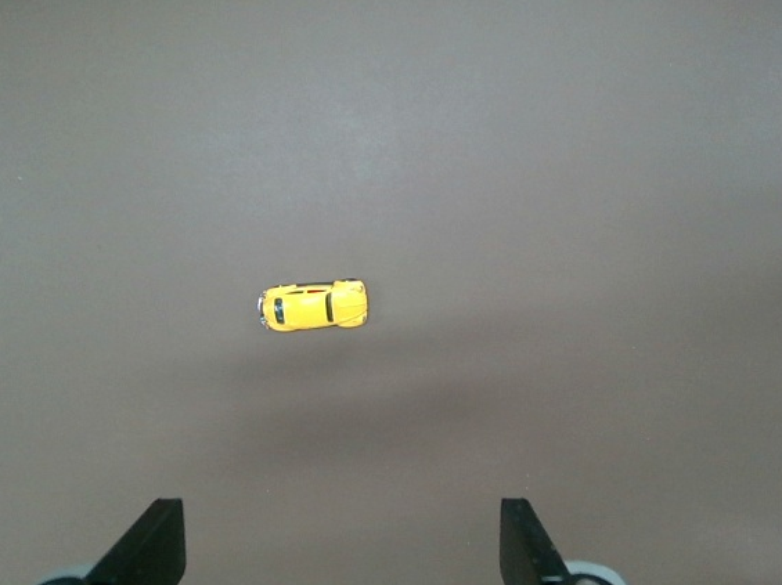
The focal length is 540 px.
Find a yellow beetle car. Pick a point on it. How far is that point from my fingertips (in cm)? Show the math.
Where the fingertips would meet: at (344, 507), depth ≈ 16.4 cm
Yellow beetle car: at (301, 306), depth ≈ 53.1 cm
Ahead = object depth − fingertip depth = 53.1 − 16.4 = 36.7 cm
Right of the fingertips ≈ -6.6 cm
Down from the fingertips ≈ -6.1 cm
Total distance = √(ahead² + right² + down²) = √(36.7² + (-6.6)² + (-6.1)²) = 37.8 cm
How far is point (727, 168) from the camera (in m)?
0.56
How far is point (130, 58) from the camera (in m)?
0.52
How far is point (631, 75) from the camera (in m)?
0.54
